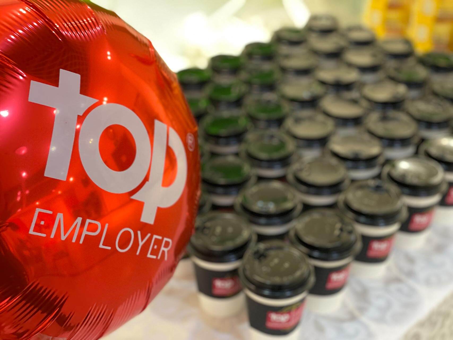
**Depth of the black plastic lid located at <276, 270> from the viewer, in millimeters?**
Looks like 776 mm.

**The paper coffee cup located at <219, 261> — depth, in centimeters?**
The camera is 80.3 cm from the paper coffee cup located at <219, 261>.

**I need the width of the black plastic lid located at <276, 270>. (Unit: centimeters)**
Around 8.6 cm across.

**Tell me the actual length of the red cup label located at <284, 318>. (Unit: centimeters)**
I make the red cup label located at <284, 318> about 4.7 cm.

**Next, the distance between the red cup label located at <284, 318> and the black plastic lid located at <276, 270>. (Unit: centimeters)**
Around 5.7 cm.

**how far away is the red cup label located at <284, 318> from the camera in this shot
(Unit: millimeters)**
Close to 775 mm.

